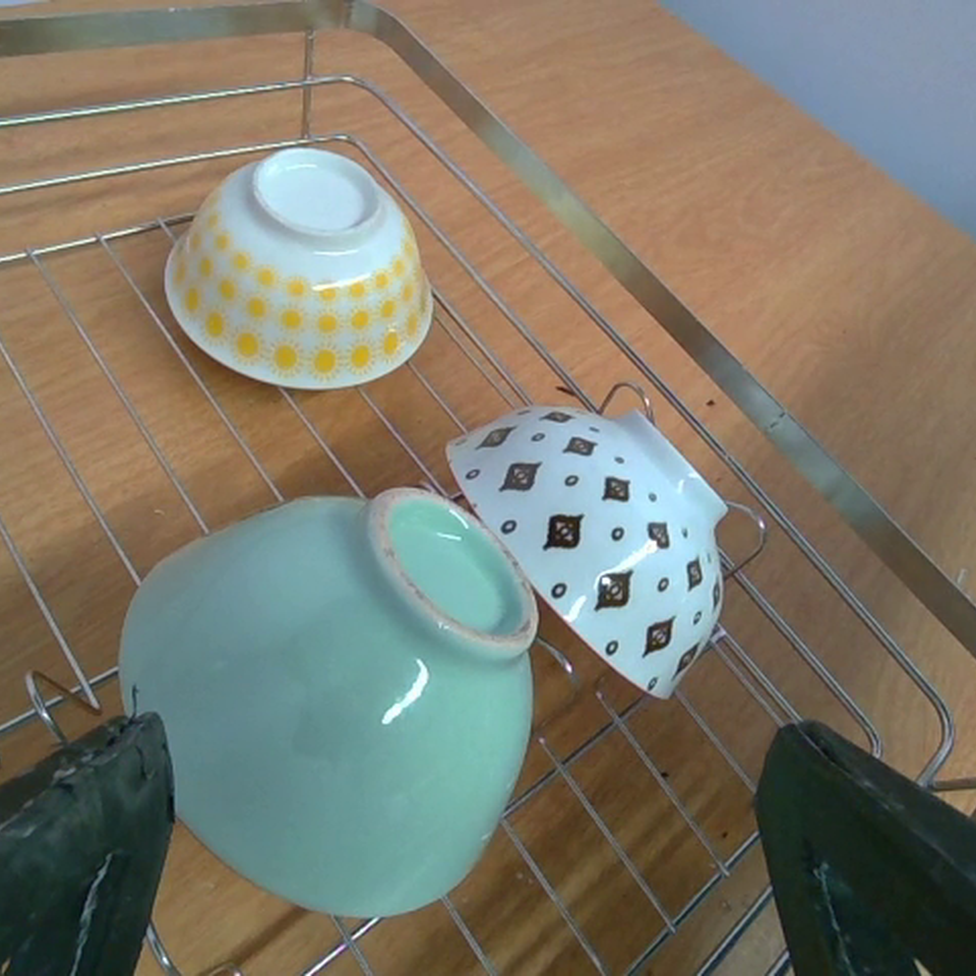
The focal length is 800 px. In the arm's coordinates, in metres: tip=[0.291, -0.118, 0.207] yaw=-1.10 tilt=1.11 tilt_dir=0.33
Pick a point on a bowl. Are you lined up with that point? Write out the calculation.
Bowl: pixel (295, 283)
Where the gripper would land, going straight down: (334, 902)
Offset right in the picture: about -0.038 m
Offset up in the picture: about 0.223 m
Picture right, in the arm's axes = (cos(yaw), sin(yaw)) = (cos(-1.10), sin(-1.10)) = (0.454, -0.891)
Picture up, in the arm's axes = (-sin(yaw), cos(yaw)) = (0.891, 0.454)
Move = offset right * picture right + offset up * picture up = -0.038 * (0.454, -0.891) + 0.223 * (0.891, 0.454) = (0.181, 0.135) m
New position = tip + move = (0.291, -0.118) + (0.181, 0.135) = (0.472, 0.017) m
Distance to move = sqrt(0.181^2 + 0.135^2) = 0.226 m
Lined up (within 0.02 m)? 0.226 >= 0.02, so no
